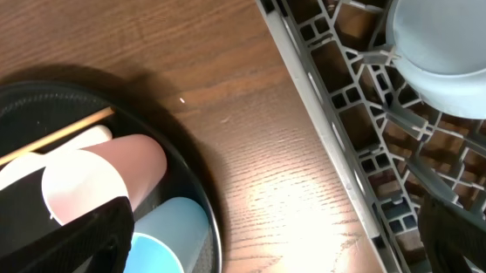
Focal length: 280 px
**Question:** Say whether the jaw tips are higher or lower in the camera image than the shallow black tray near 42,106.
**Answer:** lower

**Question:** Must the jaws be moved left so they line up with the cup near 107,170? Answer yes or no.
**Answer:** yes

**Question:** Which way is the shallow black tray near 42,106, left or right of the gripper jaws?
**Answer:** left

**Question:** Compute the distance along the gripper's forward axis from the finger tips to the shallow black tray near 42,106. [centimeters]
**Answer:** 21.2

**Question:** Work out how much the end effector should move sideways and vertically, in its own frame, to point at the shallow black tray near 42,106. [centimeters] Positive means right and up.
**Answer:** -25.8, -4.8

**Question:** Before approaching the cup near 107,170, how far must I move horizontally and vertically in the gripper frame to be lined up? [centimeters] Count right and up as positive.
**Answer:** -13.7, -6.5

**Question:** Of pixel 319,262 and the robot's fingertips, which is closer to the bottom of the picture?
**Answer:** pixel 319,262

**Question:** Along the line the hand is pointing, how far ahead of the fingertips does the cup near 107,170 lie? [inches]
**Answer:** 4.6

